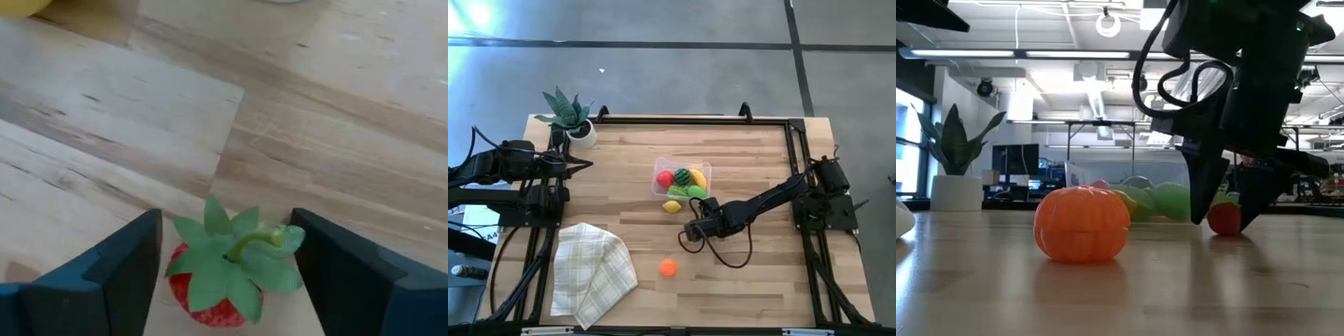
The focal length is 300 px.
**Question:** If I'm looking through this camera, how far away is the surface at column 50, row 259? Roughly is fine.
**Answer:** 12 cm

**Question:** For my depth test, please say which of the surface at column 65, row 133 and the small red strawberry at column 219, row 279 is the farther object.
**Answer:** the surface at column 65, row 133

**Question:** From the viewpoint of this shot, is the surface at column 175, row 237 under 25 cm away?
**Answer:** yes

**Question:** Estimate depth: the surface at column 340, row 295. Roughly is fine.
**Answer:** 8 cm

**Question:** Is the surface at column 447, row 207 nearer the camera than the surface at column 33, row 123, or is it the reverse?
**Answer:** the surface at column 447, row 207

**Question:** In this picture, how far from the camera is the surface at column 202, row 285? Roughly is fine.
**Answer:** 9 cm

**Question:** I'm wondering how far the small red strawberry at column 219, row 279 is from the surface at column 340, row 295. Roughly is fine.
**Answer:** 3 cm

